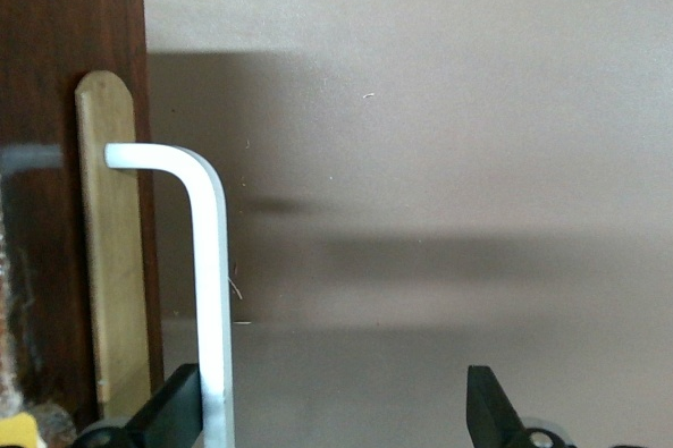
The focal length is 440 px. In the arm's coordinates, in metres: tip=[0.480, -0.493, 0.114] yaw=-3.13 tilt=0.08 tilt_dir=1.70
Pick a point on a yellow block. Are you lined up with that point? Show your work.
Yellow block: at (20, 431)
Where the gripper would land: (349, 273)
Offset right in the picture ≈ -0.081 m
Offset up in the picture ≈ 0.013 m (as if seen from straight overhead; perspective puts the point's pixel below the landing spot)
Picture right, in the arm's axes = (cos(yaw), sin(yaw)) = (cos(-3.13), sin(-3.13)) = (-1.000, -0.012)
Picture up, in the arm's axes = (-sin(yaw), cos(yaw)) = (0.012, -1.000)
Move = offset right * picture right + offset up * picture up = -0.081 * (-1.000, -0.012) + 0.013 * (0.012, -1.000) = (0.081, -0.012) m
Target = tip + move = (0.480, -0.493) + (0.081, -0.012) = (0.561, -0.505) m
Distance to move = sqrt(0.081^2 + (-0.012)^2) = 0.082 m
Lined up (within 0.02 m)? 0.082 >= 0.02, so no
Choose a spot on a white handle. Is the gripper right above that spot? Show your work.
White handle: at (202, 184)
Where the gripper would land: (349, 273)
Offset right in the picture ≈ -0.037 m
Offset up in the picture ≈ 0.075 m
Picture right, in the arm's axes = (cos(yaw), sin(yaw)) = (cos(-3.13), sin(-3.13)) = (-1.000, -0.012)
Picture up, in the arm's axes = (-sin(yaw), cos(yaw)) = (0.012, -1.000)
Move = offset right * picture right + offset up * picture up = -0.037 * (-1.000, -0.012) + 0.075 * (0.012, -1.000) = (0.038, -0.075) m
Target = tip + move = (0.480, -0.493) + (0.038, -0.075) = (0.518, -0.568) m
Distance to move = sqrt(0.038^2 + (-0.075)^2) = 0.084 m
Lined up (within 0.02 m)? 0.084 >= 0.02, so no
